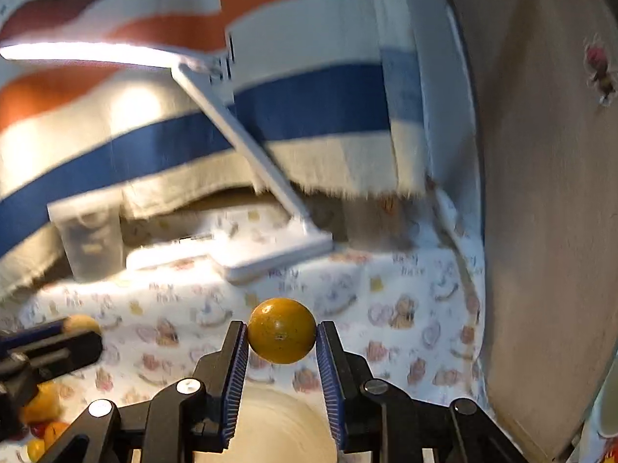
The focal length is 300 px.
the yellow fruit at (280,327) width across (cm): 2.7
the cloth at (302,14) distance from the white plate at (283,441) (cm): 38.4
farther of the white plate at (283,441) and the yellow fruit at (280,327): white plate
